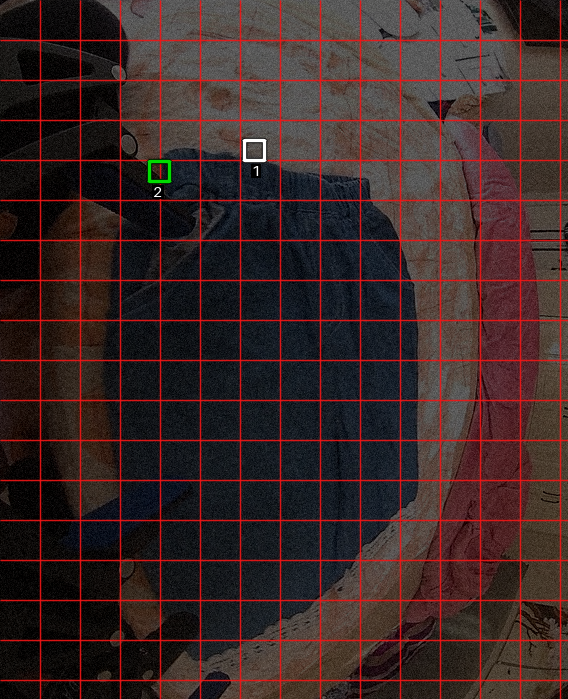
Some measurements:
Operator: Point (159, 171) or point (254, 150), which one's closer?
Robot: point (159, 171)
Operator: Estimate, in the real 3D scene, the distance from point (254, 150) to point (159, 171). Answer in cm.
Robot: 7.9
